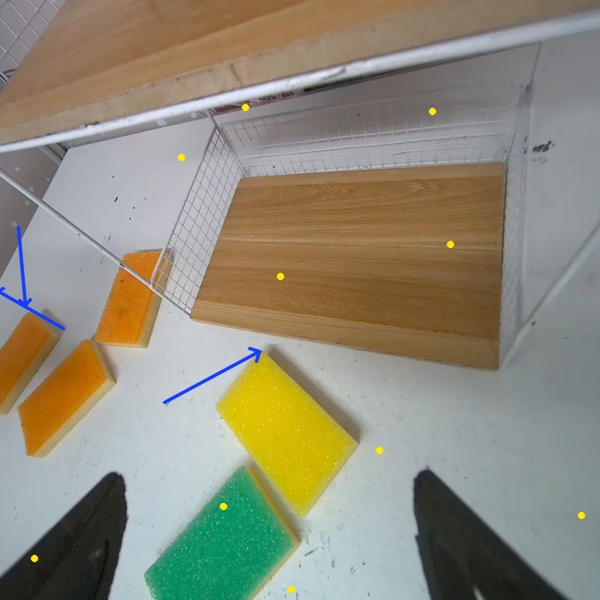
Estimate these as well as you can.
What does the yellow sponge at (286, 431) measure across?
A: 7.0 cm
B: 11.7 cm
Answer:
A
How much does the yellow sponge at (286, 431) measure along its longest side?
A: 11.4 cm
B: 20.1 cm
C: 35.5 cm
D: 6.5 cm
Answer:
A
